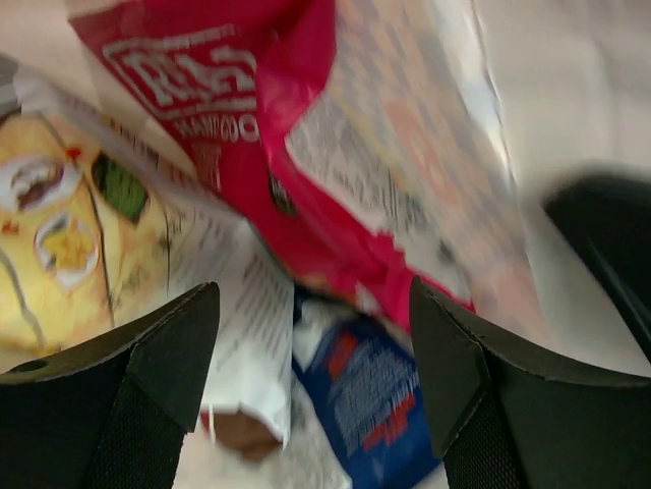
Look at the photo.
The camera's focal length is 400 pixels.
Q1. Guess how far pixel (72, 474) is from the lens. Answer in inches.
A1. 2.9 inches

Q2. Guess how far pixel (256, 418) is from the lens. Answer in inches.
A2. 8.7 inches

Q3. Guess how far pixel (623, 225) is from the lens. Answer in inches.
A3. 3.0 inches

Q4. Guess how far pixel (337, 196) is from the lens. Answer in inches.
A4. 6.7 inches

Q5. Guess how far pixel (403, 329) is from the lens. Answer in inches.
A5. 8.5 inches

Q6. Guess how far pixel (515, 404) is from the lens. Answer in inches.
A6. 2.8 inches

